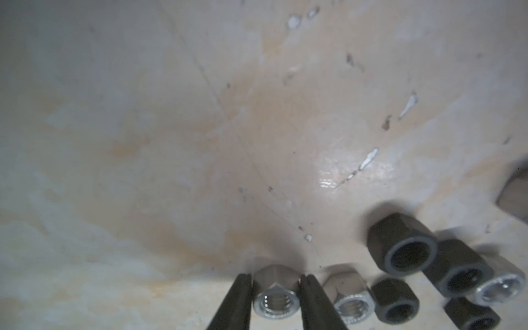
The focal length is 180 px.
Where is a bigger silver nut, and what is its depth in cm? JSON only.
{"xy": [275, 281], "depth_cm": 8.8}
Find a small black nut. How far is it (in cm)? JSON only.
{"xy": [396, 300], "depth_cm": 9.6}
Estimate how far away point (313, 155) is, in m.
0.072
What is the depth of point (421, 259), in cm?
8.2
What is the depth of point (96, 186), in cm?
7.4
